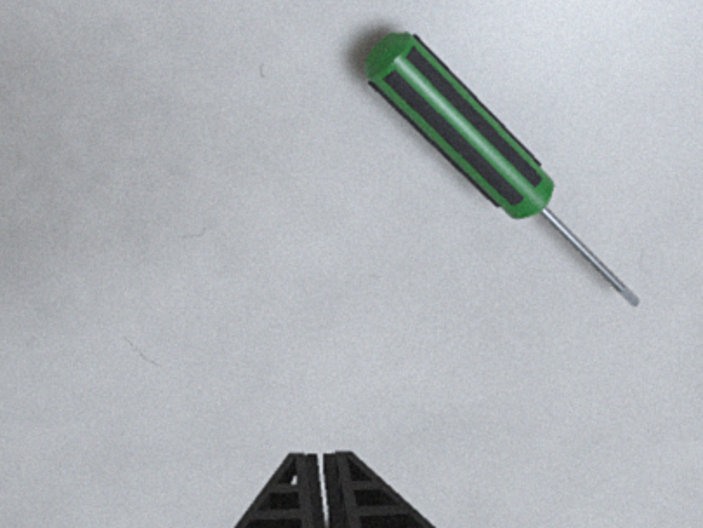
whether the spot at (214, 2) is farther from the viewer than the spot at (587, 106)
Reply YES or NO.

NO

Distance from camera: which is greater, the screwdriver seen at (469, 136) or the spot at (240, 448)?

The spot at (240, 448)

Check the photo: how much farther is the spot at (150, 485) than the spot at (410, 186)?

0.051 metres

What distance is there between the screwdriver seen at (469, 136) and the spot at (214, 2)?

0.091 metres

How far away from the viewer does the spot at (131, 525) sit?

0.330 metres

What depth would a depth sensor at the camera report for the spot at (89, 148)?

0.246 metres

